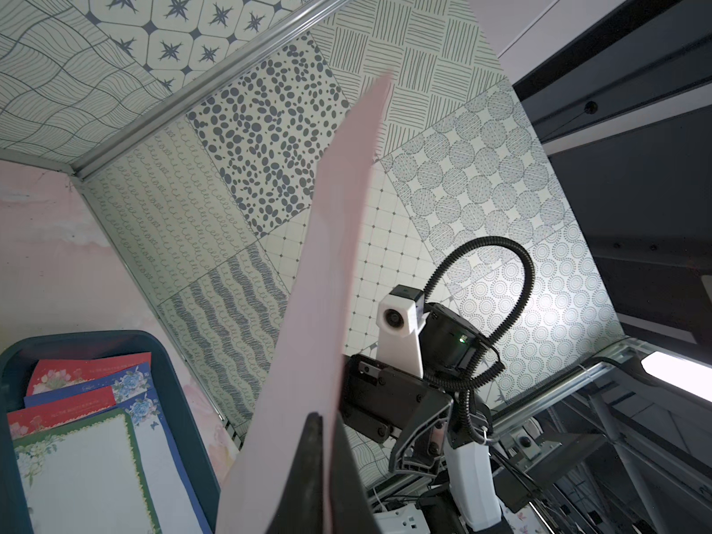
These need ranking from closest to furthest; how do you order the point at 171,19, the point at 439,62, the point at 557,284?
the point at 171,19 → the point at 439,62 → the point at 557,284

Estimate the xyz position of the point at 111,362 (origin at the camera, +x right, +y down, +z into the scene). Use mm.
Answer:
(-375, 136, 422)

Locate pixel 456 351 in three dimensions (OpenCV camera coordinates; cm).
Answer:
(11.4, 9.1, 36.6)

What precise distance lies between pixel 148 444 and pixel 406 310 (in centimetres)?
43.4

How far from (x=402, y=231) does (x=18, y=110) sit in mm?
735

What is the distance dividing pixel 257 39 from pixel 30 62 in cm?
40.9

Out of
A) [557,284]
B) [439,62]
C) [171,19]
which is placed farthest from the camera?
[557,284]

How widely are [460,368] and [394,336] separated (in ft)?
0.392

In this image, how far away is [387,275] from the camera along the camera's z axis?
29.21 inches

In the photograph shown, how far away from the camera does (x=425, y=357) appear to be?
37.5 cm

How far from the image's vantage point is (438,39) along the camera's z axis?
698 mm

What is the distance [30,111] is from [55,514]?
0.548 metres

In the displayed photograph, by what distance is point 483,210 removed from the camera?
0.748 m

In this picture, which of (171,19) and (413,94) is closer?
(171,19)

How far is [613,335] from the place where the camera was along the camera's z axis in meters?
0.832

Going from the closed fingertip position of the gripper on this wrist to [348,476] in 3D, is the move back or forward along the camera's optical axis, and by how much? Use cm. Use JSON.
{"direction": "back", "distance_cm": 2.6}

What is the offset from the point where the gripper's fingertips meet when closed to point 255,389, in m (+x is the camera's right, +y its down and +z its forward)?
(-0.248, 0.241, 0.645)

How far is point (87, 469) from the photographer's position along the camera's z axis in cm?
33.5

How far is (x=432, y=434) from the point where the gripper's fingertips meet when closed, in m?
0.213

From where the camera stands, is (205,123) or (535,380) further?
(535,380)

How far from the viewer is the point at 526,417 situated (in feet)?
2.634

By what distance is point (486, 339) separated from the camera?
380 mm

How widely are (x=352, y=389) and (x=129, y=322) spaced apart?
464 millimetres

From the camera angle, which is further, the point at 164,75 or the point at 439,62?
the point at 439,62

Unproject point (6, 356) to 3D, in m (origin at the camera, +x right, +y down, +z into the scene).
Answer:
(-0.344, 0.083, 0.259)

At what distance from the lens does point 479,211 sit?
0.747 metres

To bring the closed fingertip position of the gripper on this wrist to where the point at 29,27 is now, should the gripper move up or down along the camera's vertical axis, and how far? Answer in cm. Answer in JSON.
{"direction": "up", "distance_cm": 33.6}
